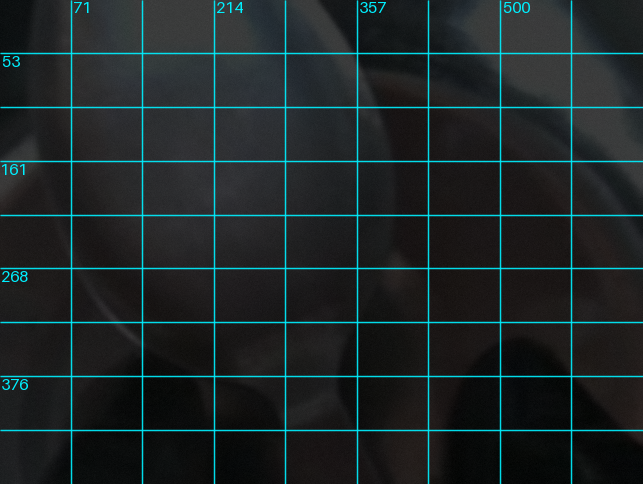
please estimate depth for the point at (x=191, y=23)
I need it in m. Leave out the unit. 0.109
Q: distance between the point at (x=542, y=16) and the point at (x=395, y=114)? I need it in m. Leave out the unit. 0.023
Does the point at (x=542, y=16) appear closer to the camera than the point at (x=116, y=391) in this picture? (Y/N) N
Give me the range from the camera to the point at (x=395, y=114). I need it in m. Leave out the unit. 0.135
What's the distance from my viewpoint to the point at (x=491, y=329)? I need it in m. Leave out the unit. 0.122
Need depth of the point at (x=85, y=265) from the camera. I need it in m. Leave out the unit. 0.110
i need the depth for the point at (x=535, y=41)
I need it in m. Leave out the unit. 0.127
